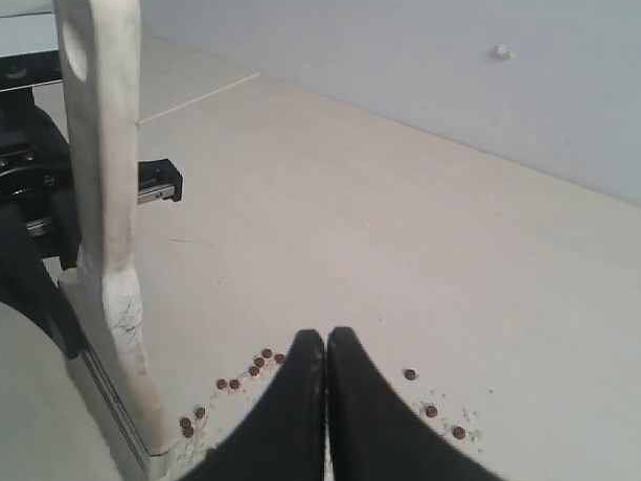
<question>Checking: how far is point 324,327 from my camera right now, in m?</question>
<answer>0.45 metres</answer>
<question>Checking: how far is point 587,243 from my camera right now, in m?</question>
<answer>0.49 metres</answer>
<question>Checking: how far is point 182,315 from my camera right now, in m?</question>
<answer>0.49 metres</answer>
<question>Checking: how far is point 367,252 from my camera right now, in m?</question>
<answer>0.52 metres</answer>
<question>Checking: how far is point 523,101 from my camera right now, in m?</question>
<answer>0.56 metres</answer>
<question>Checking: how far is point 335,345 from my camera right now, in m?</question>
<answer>0.11 metres</answer>
